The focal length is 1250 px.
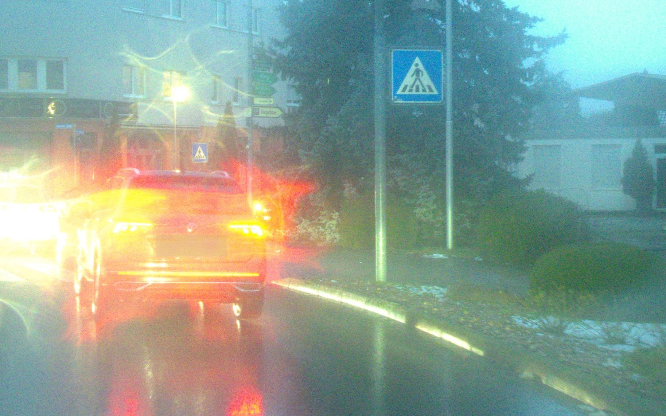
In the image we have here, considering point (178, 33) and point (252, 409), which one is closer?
point (252, 409)

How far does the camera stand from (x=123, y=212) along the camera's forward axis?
12.6 metres

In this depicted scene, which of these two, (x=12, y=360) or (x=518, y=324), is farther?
(x=518, y=324)

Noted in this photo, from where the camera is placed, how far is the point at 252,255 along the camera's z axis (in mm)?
12618

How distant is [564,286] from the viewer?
47.9 ft

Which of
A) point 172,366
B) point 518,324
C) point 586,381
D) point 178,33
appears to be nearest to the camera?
point 586,381

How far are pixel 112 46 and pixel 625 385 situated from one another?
138 ft

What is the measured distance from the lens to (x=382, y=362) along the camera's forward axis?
17.6 m

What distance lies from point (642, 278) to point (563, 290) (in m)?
0.92

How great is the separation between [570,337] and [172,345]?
3.97 m

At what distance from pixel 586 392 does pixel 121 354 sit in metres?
5.12

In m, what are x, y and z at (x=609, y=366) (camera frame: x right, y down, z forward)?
(2.24, 1.28, 10.13)

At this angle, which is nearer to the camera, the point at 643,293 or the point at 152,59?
the point at 643,293

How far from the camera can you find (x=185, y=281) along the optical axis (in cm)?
1244

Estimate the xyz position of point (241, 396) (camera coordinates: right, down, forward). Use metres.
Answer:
(-0.92, 1.90, 12.66)

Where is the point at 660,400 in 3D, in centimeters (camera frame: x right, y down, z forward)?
(223, 131, 852)

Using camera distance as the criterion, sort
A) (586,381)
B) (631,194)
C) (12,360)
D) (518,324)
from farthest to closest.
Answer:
(631,194)
(518,324)
(12,360)
(586,381)

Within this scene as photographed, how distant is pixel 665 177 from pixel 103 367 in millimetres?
38720

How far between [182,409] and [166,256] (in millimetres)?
1530

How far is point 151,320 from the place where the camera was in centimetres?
1235

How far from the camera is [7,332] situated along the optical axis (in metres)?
11.5

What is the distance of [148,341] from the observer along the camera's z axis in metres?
12.4

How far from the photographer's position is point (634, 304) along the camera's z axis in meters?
14.3
